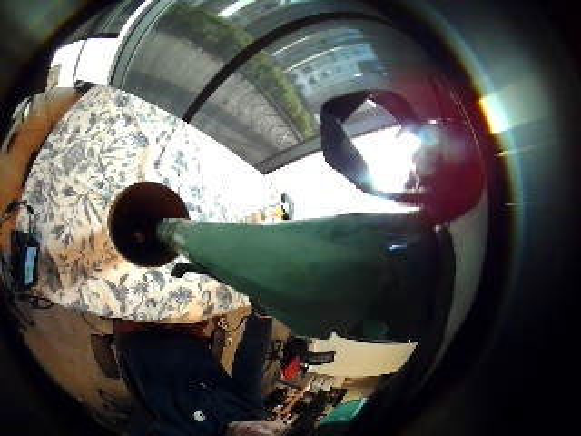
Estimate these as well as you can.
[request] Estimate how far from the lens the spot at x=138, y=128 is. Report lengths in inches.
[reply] About 12.6 in
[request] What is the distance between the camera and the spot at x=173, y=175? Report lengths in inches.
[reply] About 16.7 in
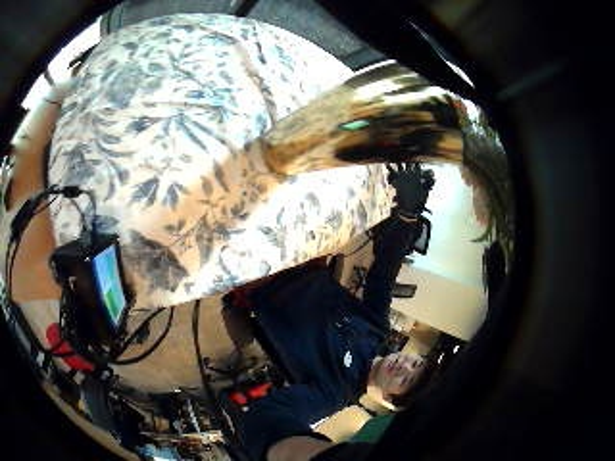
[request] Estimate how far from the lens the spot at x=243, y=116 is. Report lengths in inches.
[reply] About 8.0 in
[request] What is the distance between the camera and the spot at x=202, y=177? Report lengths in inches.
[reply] About 8.1 in
